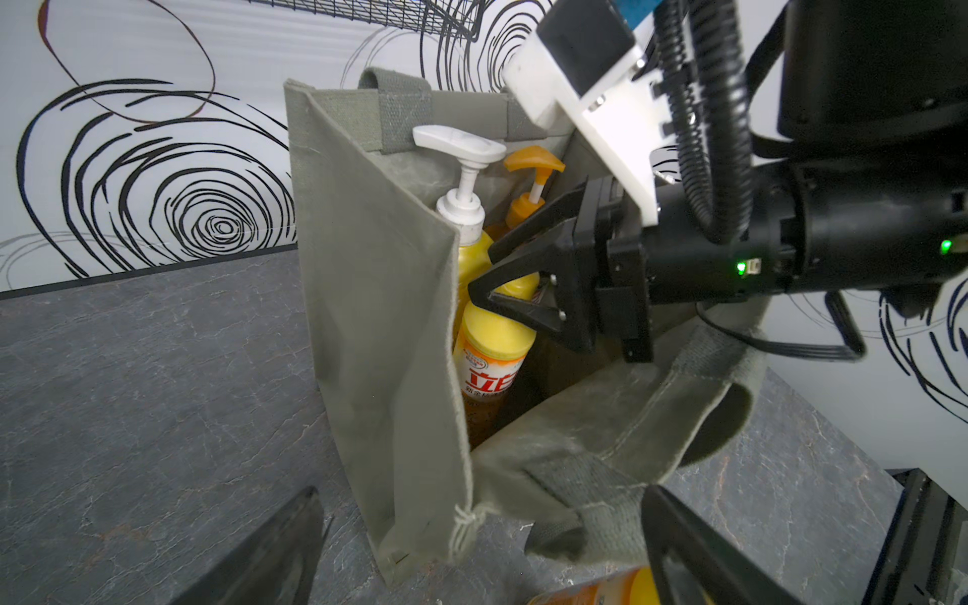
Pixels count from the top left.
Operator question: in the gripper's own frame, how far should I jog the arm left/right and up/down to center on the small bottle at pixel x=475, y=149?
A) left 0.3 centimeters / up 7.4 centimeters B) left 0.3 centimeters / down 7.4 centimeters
A

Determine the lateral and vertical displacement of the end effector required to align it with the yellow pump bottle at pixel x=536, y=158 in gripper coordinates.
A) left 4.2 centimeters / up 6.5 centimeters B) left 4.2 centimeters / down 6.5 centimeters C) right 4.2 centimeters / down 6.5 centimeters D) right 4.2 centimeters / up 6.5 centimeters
D

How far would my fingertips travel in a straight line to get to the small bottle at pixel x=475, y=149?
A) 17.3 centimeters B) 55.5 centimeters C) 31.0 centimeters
A

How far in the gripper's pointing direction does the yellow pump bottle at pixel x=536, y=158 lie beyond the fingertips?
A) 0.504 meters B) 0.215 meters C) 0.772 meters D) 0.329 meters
B

